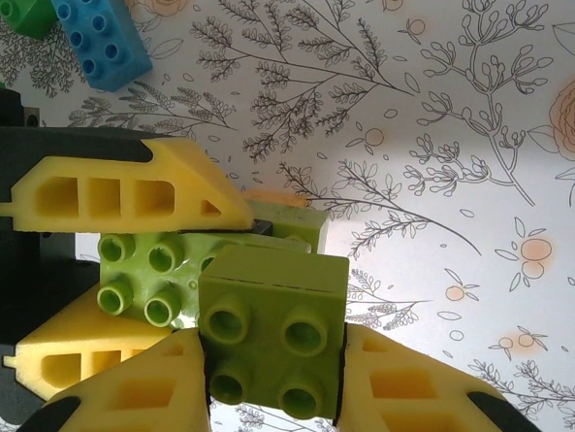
How should the gripper move laterally to line up with the green toy block @ (148, 265): to the right or to the left?
left
Thinking about the green toy block @ (148, 265), would the blue brick @ (95, 27) need to go farther away from the camera or closer to the camera to end up in the same spot?
closer
To keep away from the blue brick @ (95, 27), should the gripper head left or head right?
right
Which vertical direction in the frame moves the gripper away from the green toy block @ (148, 265)?
down
To head to the blue brick @ (95, 27), should the green toy block @ (148, 265) move down or up in the image?
up
